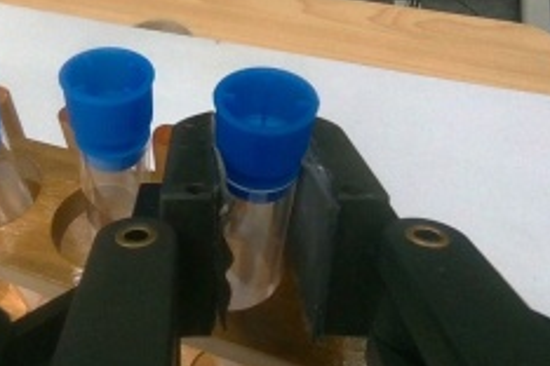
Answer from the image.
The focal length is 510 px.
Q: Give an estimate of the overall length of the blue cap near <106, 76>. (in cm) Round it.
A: Looks like 2 cm.
